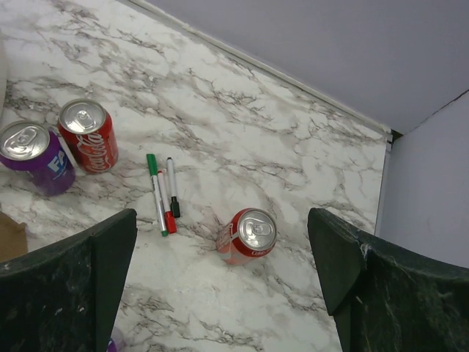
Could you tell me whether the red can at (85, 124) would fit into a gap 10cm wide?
Yes
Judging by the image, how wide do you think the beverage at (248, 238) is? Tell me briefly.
Best guess: 5.9cm.
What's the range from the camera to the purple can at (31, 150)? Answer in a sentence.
The purple can at (31, 150) sits about 33.1cm away.
